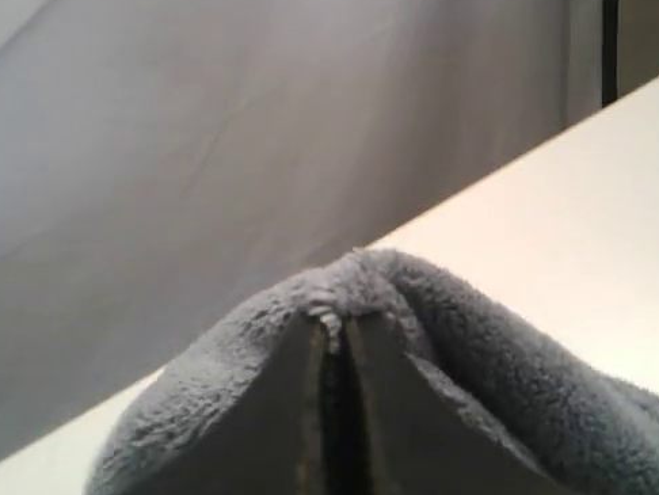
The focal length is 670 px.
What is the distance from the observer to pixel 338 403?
10.2 cm

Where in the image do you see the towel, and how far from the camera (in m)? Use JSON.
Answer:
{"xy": [479, 362], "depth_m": 0.121}

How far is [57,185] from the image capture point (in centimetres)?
74.7

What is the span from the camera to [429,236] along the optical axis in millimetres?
409

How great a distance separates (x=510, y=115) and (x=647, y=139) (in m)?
0.68

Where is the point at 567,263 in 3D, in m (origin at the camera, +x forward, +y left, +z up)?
(0.367, -0.130, -0.009)

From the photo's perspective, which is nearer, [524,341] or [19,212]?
[524,341]

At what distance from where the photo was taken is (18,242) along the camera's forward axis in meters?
0.75

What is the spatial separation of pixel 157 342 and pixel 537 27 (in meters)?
0.75

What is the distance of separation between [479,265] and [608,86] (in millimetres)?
804

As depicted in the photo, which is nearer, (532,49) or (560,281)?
(560,281)

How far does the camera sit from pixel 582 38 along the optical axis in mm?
1067

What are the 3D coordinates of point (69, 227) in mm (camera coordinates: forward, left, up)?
(777, 301, 24)

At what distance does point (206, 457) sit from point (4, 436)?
0.88m

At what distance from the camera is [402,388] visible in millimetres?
89

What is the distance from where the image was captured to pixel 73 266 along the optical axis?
0.80 m

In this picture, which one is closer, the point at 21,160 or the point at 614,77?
the point at 21,160

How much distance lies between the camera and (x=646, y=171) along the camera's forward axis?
41.7cm
